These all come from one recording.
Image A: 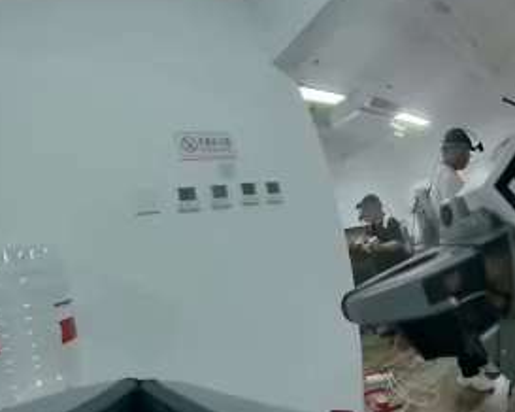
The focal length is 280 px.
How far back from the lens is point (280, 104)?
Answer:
59.3 inches
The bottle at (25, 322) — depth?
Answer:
17.0 inches
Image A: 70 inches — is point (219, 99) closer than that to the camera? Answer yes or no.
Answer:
yes
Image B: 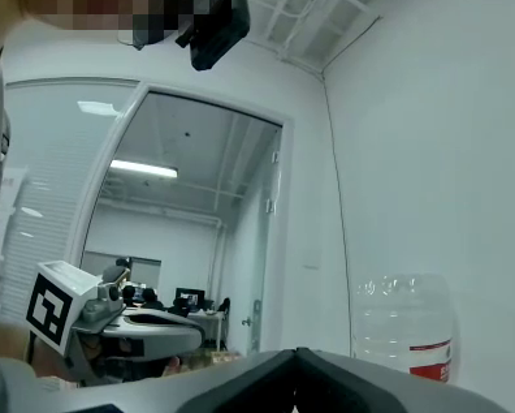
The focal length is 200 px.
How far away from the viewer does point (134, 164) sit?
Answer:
121.0 inches
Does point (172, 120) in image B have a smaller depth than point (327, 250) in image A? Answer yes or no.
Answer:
no
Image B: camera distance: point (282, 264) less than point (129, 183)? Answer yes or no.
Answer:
yes
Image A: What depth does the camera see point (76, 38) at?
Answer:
37.7 inches
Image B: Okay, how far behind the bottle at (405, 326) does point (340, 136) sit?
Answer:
33.9 inches
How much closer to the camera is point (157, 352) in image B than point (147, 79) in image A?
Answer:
37.0 inches
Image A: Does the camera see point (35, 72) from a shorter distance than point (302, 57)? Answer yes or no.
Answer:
yes
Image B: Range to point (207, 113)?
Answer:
121.1 inches
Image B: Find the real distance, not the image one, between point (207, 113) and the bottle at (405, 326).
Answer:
135.2 inches
